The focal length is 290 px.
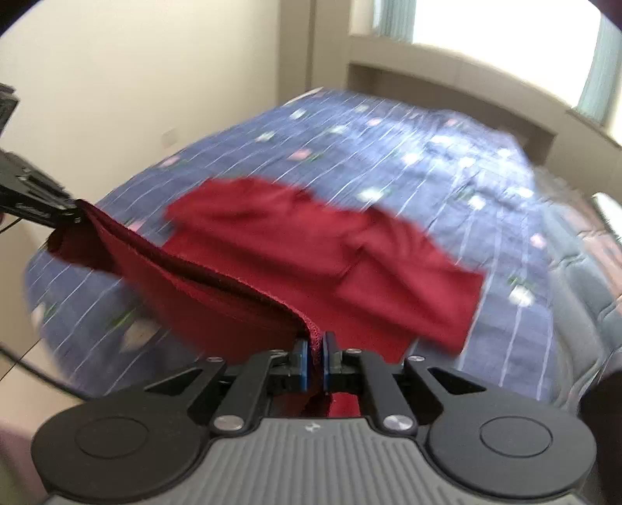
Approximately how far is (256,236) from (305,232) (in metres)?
0.077

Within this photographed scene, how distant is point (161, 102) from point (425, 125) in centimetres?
128.5

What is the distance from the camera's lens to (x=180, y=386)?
7.5 centimetres

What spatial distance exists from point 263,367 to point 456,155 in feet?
3.010

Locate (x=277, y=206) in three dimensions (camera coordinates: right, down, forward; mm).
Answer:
(-63, -111, 494)

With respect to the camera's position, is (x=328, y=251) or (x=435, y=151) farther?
(x=435, y=151)

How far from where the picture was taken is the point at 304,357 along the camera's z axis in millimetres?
104

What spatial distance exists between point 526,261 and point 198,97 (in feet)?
5.629

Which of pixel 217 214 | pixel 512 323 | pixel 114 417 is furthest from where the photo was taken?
pixel 217 214

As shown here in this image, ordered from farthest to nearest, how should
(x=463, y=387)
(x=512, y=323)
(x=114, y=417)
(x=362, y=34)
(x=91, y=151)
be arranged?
(x=362, y=34) → (x=91, y=151) → (x=512, y=323) → (x=463, y=387) → (x=114, y=417)

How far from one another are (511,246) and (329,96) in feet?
3.370

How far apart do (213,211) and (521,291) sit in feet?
1.831

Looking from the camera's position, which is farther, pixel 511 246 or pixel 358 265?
pixel 511 246

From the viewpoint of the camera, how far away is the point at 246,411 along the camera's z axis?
60 millimetres

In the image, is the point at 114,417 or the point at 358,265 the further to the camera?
the point at 358,265

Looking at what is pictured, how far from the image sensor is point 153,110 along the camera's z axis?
45.34 inches

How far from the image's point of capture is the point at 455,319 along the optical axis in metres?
0.340

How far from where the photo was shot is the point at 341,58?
148.7cm

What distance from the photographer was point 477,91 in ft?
3.997

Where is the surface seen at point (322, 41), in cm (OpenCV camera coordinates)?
(5.4, -150.0, 145.4)

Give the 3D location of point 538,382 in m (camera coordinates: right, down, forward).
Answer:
(0.315, 0.158, 0.292)

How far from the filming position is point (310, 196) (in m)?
0.539

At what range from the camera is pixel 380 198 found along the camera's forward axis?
0.573 metres
